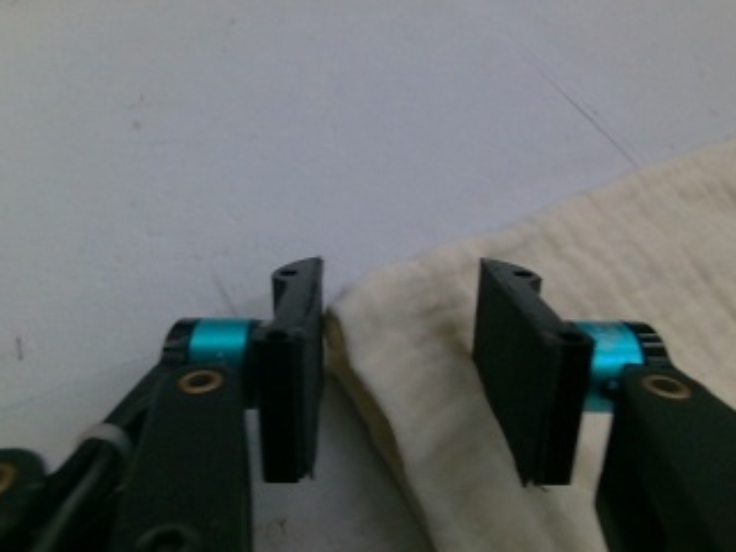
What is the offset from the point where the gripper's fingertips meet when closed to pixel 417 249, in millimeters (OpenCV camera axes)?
(7, -15, 23)

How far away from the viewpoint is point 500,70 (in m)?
0.194

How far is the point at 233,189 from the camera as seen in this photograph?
13.6 centimetres

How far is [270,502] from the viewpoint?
0.095 m

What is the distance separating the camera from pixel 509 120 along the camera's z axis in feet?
0.580

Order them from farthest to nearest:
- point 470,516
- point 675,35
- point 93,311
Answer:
point 675,35, point 93,311, point 470,516

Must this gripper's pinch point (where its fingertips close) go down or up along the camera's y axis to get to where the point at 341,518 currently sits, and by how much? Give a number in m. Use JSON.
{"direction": "down", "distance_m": 0.039}

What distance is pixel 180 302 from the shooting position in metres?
0.114

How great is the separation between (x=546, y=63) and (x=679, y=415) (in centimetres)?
17.8

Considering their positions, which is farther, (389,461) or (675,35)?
(675,35)

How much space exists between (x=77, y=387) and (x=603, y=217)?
13.1 cm

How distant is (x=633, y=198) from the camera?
140 mm

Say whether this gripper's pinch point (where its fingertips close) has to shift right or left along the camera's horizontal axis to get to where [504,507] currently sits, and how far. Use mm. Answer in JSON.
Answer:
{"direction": "right", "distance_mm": 17}

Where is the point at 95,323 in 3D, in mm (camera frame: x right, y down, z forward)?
(-60, 10, 107)

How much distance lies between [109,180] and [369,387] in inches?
3.60

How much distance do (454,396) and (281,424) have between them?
0.116 ft

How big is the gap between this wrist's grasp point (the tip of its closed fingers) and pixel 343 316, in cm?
2.1

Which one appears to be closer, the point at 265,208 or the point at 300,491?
the point at 300,491

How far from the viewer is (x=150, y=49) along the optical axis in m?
0.163

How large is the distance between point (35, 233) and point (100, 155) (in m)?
0.029

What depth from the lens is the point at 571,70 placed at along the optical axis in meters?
0.204

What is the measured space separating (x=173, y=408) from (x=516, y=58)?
0.193 m

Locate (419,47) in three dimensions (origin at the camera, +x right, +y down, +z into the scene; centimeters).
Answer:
(2.0, -8.8, 19.2)

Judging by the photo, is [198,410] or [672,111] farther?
[672,111]

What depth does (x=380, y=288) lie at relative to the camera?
3.96 inches

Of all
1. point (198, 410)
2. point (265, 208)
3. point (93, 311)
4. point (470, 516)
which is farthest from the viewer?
point (265, 208)

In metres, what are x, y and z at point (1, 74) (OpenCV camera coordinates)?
(-0.109, -0.060, 0.144)
